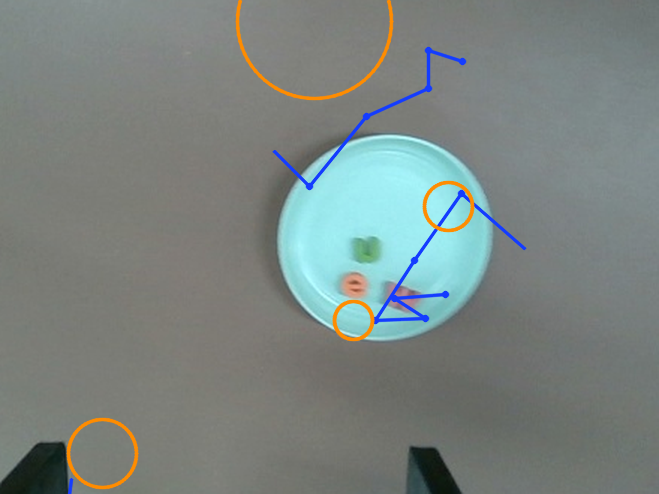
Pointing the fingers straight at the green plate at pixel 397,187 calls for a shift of 12 centimetres right and 7 centimetres up.
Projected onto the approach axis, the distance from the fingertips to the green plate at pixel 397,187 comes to 39 centimetres.
